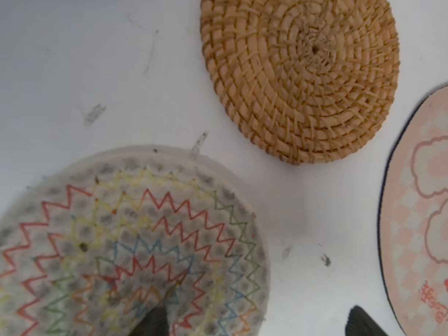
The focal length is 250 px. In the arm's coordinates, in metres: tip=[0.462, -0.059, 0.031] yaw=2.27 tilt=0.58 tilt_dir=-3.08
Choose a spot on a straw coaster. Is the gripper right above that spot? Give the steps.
Straw coaster: at (299, 35)
Going straight down, the gripper lands at: (243, 298)
Gap right in the picture ≈ 0.029 m
Gap up in the picture ≈ 0.113 m
Picture right, in the arm's axes = (cos(yaw), sin(yaw)) = (cos(2.27), sin(2.27)) = (-0.644, 0.765)
Picture up, in the arm's axes = (-sin(yaw), cos(yaw)) = (-0.765, -0.644)
Move = gap right · picture right + gap up · picture up = 0.029 · (-0.644, 0.765) + 0.113 · (-0.765, -0.644) = (-0.105, -0.051) m
Goal = tip + move = (0.462, -0.059) + (-0.105, -0.051) = (0.357, -0.110) m
Distance to move = √((-0.105)² + (-0.051)²) = 0.117 m
Lined up (within 0.02 m)? 0.117 ≥ 0.02, so no
